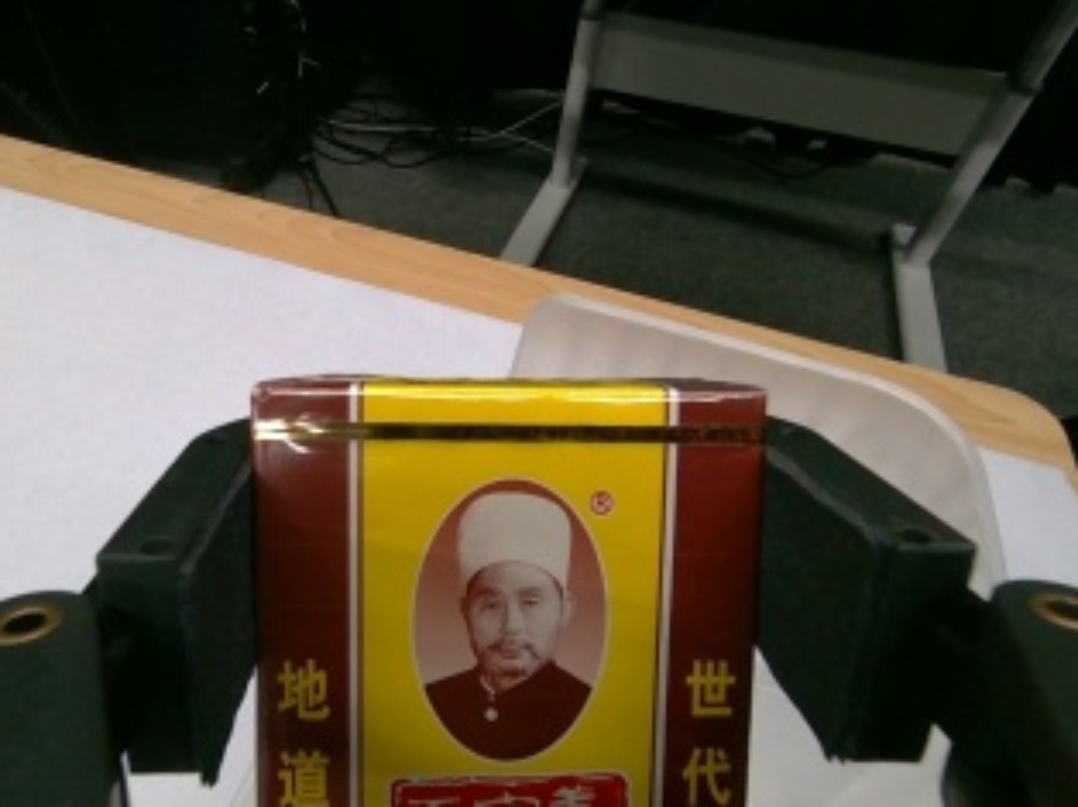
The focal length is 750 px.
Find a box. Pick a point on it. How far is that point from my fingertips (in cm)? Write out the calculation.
Where the fingertips would meet: at (493, 455), depth ≈ 11.2 cm
Box: at (509, 523), depth ≈ 8.5 cm
Forward = object depth - fingertip depth = 8.5 - 11.2 = -2.7 cm
Right of the fingertips ≈ 0.0 cm
Down from the fingertips ≈ 0.6 cm
Distance = sqrt(forward^2 + right^2 + down^2) = sqrt((-2.7)^2 + 0.0^2 + 0.6^2) = 2.8 cm
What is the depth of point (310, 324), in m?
0.353
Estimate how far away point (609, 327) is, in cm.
22.7
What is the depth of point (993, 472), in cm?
31.5
